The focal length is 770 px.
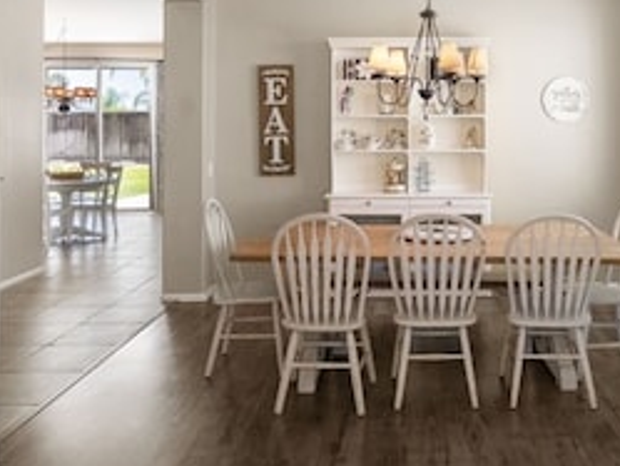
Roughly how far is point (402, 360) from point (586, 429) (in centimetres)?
91

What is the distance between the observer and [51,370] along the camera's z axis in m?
4.65

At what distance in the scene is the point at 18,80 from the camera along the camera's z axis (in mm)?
7294

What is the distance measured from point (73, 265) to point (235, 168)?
2.48 meters

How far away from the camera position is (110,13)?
9412 mm

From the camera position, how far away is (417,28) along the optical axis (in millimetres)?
6199

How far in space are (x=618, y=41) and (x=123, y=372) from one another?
4563 mm

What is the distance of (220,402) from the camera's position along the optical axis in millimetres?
4043

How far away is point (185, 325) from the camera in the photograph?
18.5 ft

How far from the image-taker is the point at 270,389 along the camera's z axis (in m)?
4.22

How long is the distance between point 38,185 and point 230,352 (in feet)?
12.2

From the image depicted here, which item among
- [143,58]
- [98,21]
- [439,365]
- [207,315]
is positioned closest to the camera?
[439,365]

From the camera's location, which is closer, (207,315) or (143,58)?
(207,315)

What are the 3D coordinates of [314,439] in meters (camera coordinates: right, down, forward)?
(0.03, 0.88, 3.52)

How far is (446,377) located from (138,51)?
9443 mm

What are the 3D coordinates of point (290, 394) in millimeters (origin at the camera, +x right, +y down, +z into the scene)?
(-89, 812, 4126)

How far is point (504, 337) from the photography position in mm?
5014

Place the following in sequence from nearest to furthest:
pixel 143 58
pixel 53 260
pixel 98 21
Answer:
pixel 53 260
pixel 98 21
pixel 143 58

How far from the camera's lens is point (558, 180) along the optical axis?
248 inches

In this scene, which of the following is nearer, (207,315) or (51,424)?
(51,424)

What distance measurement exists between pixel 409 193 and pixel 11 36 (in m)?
3.89

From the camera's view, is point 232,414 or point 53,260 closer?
point 232,414

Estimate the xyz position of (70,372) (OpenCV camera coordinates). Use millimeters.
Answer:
(-1322, 755, 4593)
